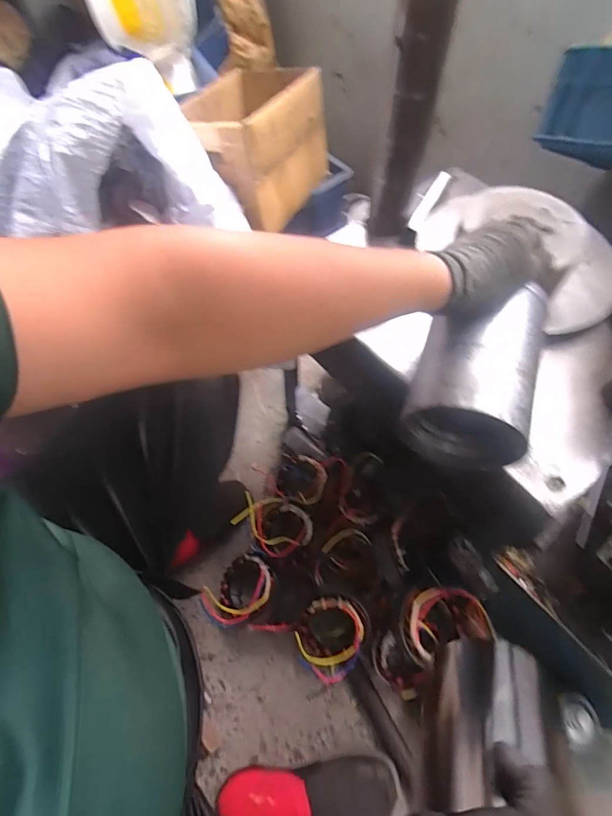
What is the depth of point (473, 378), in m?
0.386
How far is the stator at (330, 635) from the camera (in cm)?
69.4
